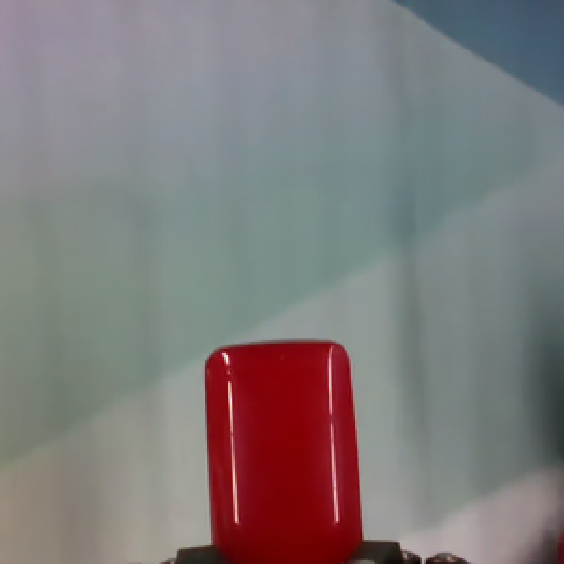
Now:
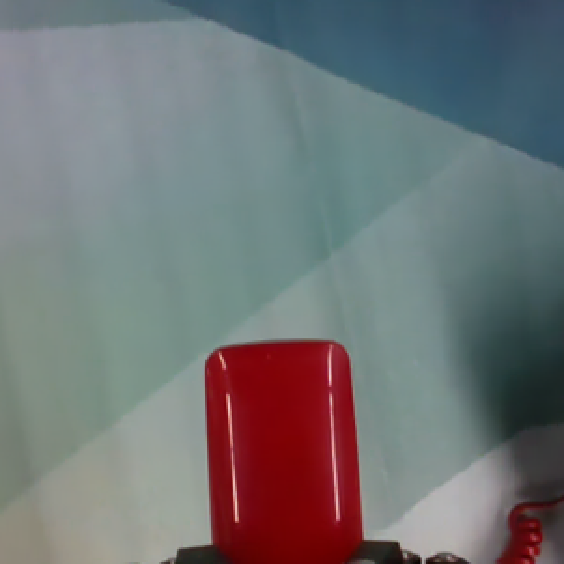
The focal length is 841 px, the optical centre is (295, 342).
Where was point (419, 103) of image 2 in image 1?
[538, 85]
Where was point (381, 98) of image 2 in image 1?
[499, 72]
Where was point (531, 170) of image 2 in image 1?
out of view
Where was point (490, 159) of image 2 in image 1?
out of view
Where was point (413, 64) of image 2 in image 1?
[539, 41]
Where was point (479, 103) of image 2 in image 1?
out of view
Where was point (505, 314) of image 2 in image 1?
out of view
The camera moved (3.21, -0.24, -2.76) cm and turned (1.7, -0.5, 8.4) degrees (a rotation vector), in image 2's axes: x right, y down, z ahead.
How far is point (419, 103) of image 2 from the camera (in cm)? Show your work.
In image 1: (538, 85)
Lens distortion: small
With the camera's turn undone = (538, 85) rotated by (-1.7, 0.5, -8.4) degrees = (506, 78)
Shift in x = 506 - 419 = 87 px
Pixels from centre = 506 - 295 = 211 px
Depth = (focal length * move right - pixels from centre * move ahead) / shift = (841 * 3.21 - 211 * (-2.76)) / 87 = (2699.61 - (-582.36)) / 87 = 3281.97 / 87 = 37.7 cm
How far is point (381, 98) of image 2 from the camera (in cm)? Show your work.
In image 1: (499, 72)
Lens distortion: small
With the camera's turn undone = (499, 72) rotated by (-1.7, 0.5, -8.4) degrees = (465, 72)
Shift in x = 465 - 381 = 84 px
Pixels from centre = 465 - 295 = 170 px
Depth = (focal length * move right - pixels from centre * move ahead) / shift = (841 * 3.21 - 170 * (-2.76)) / 84 = (2699.61 - (-469.2)) / 84 = 3168.81 / 84 = 37.7 cm
